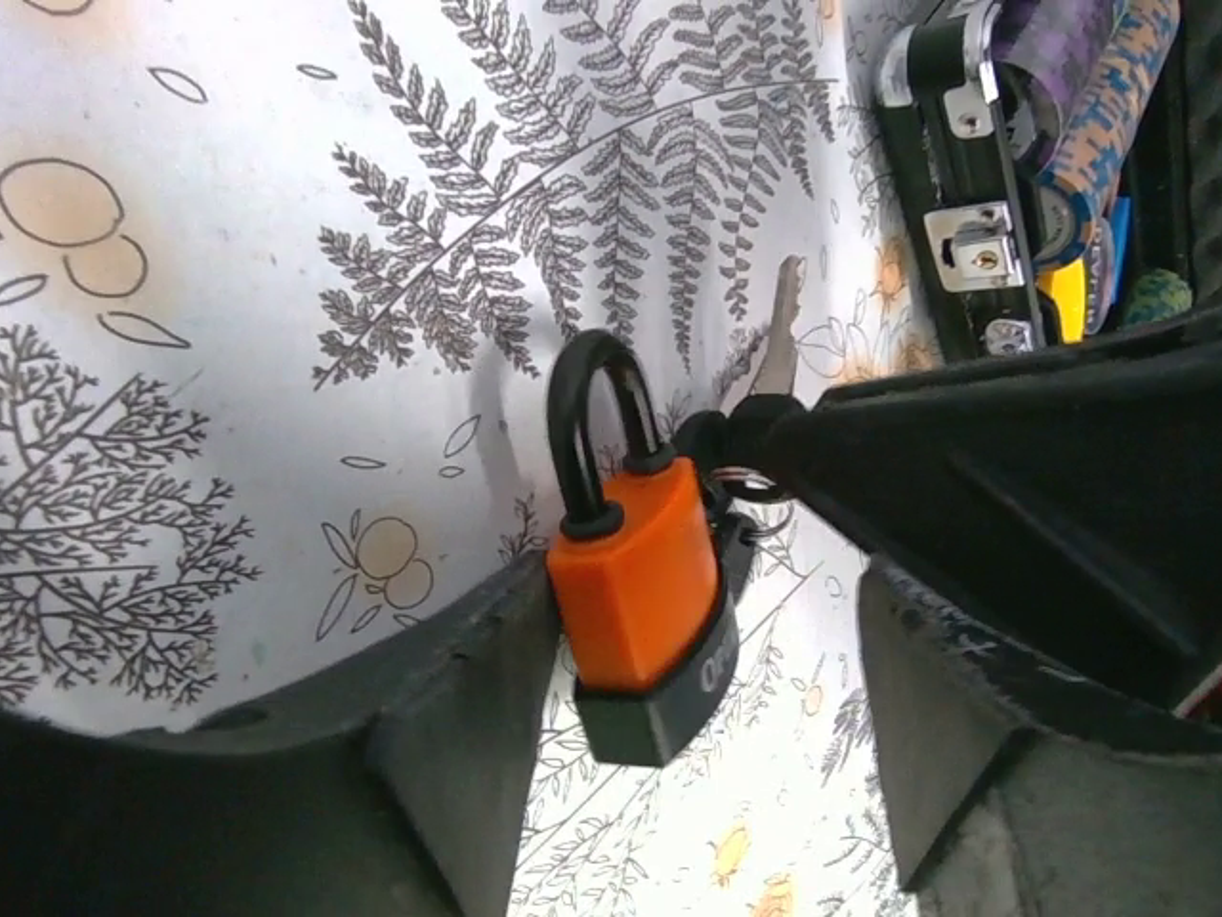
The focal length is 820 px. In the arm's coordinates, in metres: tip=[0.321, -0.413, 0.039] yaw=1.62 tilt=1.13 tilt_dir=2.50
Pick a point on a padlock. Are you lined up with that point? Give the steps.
Padlock: at (634, 568)
Where the gripper would land if lowered straight down: (702, 570)
Gap right in the picture ~ -0.019 m
Gap up in the picture ~ 0.004 m
Picture right, in the arm's axes = (cos(yaw), sin(yaw)) = (cos(1.62), sin(1.62)) = (-0.049, 0.999)
Picture up, in the arm's axes = (-sin(yaw), cos(yaw)) = (-0.999, -0.049)
Move = gap right * picture right + gap up * picture up = -0.019 * (-0.049, 0.999) + 0.004 * (-0.999, -0.049) = (-0.003, -0.019) m
New position = tip + move = (0.321, -0.413) + (-0.003, -0.019) = (0.318, -0.432) m
Distance to move = sqrt((-0.003)**2 + (-0.019)**2) = 0.019 m
Lined up (within 0.02 m)? 0.019 < 0.02, so yes
